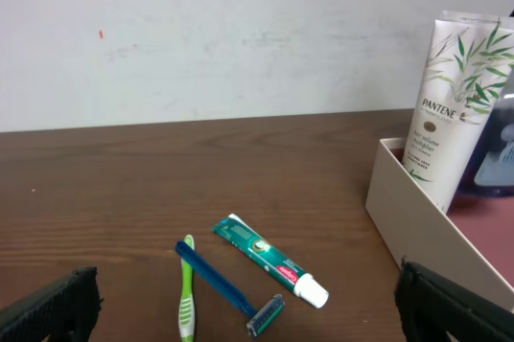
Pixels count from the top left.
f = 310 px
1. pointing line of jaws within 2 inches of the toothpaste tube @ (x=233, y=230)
No.
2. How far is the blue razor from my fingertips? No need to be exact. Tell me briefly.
Looks like 7 inches.
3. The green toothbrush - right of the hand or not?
No.
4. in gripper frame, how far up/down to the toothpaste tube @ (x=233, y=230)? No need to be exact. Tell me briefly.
It's 5 inches down.
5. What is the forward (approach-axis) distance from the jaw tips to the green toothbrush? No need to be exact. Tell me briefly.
Around 4 inches to go.
